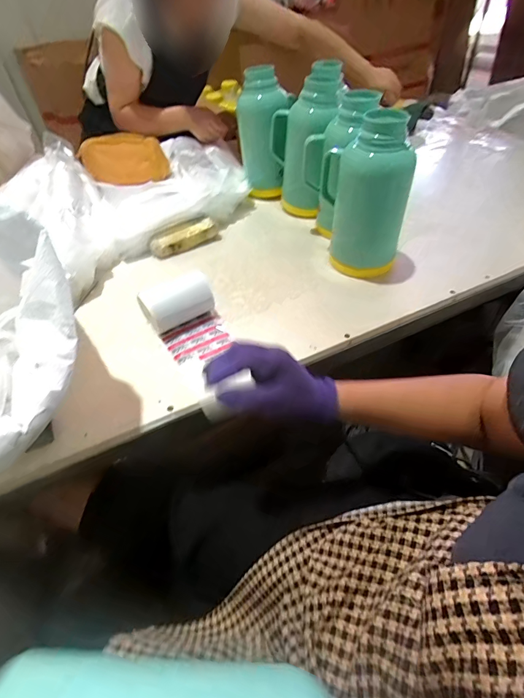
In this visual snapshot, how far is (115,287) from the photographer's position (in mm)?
707

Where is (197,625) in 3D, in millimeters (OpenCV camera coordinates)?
(-95, 409, 530)

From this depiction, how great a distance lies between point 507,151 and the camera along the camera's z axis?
3.478ft

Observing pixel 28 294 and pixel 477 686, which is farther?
pixel 28 294

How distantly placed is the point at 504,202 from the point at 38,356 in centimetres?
118.2

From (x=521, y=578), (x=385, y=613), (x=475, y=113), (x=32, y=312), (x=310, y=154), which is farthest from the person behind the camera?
(x=475, y=113)

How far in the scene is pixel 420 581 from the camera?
0.319m

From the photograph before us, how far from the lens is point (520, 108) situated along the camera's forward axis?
122.8cm

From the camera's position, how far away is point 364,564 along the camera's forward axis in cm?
37.5

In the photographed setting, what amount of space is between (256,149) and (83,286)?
496 millimetres

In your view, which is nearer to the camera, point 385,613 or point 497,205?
point 385,613

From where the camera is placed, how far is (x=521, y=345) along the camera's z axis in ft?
2.147

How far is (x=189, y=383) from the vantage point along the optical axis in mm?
560

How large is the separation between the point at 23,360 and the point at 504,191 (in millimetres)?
1210

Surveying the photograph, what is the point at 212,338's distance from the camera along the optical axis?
0.617m

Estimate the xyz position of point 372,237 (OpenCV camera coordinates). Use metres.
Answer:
(0.213, -0.215, 0.688)

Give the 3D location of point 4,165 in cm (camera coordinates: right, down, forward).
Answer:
(-59.2, -42.1, 82.4)

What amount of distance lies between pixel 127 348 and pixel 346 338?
37.6 centimetres

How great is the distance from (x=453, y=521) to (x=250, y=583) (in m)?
0.285

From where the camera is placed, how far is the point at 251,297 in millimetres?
689

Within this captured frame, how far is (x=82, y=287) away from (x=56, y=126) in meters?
1.552

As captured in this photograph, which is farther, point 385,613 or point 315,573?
point 315,573

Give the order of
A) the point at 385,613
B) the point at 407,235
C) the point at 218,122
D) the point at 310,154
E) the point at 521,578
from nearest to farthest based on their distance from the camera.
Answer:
1. the point at 521,578
2. the point at 385,613
3. the point at 310,154
4. the point at 407,235
5. the point at 218,122
